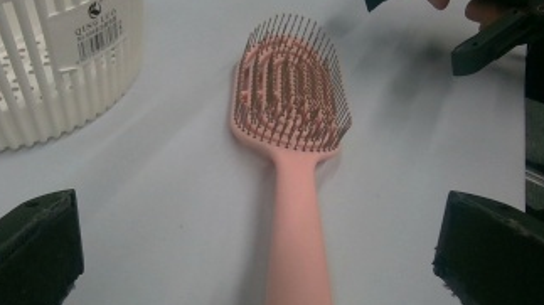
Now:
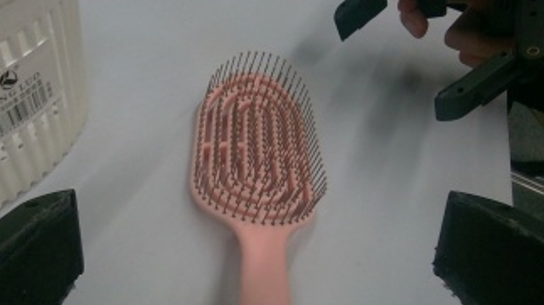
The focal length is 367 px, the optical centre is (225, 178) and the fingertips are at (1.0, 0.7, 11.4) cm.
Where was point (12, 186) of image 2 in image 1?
[84, 111]
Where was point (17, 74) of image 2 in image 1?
[101, 7]
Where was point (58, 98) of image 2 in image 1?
[125, 37]
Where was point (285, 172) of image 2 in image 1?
[314, 115]
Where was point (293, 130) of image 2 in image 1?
[321, 84]
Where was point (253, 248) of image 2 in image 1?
[286, 167]
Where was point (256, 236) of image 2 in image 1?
[289, 159]
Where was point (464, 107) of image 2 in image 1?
[478, 61]
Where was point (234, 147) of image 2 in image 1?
[269, 95]
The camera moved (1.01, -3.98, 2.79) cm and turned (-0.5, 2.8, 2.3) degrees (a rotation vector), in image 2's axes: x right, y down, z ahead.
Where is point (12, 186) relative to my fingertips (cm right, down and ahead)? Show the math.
In image 1: (84, 111)
Lens distortion: small
Without the rotation = (84, 111) rotated by (0.5, -2.8, -2.3) degrees = (60, 112)
Parallax in y = 112 - 186 = -74 px
Pixels from centre = 112 - 178 = -66 px
Depth = (focal length * move down - pixels from centre * move ahead) / parallax = (367 * (-3.98) - (-66) * 2.79) / (-74) = (-1460.66 - (-184.14)) / (-74) = -1276.52 / (-74) = 17.3 cm
Right of the camera = (x - centre x) * depth / focal length = (12 - 225) * 17.3 / 367 = -10.0 cm
Down from the camera = (y - centre y) * depth / focal length = (186 - 178) * 17.3 / 367 = 0.4 cm
From the fingertips = (right, down, depth) - fingertips = (-10.0, 0.4, 17.3) - (1.0, 0.7, 11.4) = (-11.0, -0.3, 5.9) cm
Would closing now pinch that exact spot? no
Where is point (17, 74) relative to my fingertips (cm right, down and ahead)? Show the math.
In image 1: (101, 7)
Lens distortion: small
Without the rotation = (101, 7) rotated by (0.5, -2.8, -2.3) degrees = (73, 5)
Parallax in y = 5 - 74 = -69 px
Pixels from centre = 5 - 178 = -173 px
Depth = (focal length * move down - pixels from centre * move ahead) / parallax = (367 * (-3.98) - (-173) * 2.79) / (-69) = (-1460.66 - (-482.67)) / (-69) = -977.99 / (-69) = 14.2 cm
Right of the camera = (x - centre x) * depth / focal length = (17 - 225) * 14.2 / 367 = -8.0 cm
Down from the camera = (y - centre y) * depth / focal length = (74 - 178) * 14.2 / 367 = -4.0 cm
From the fingertips = (right, down, depth) - fingertips = (-8.0, -4.0, 14.2) - (1.0, 0.7, 11.4) = (-9.0, -4.7, 2.8) cm
Would closing now pinch that exact spot? no
